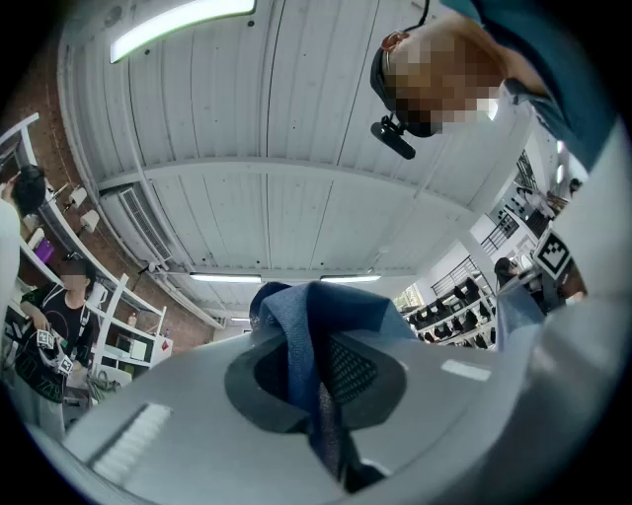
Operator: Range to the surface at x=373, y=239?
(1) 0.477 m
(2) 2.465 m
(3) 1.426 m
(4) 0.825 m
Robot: 2
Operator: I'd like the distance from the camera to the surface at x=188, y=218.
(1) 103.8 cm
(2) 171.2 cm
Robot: 2
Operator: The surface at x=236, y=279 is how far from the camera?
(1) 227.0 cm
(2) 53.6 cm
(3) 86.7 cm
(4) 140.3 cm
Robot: 1
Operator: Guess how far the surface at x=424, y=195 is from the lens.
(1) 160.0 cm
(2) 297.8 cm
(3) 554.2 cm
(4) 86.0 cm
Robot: 1
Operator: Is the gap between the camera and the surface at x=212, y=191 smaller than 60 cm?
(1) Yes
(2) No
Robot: 2
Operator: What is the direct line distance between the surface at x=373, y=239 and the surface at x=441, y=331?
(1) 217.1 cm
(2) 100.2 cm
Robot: 1
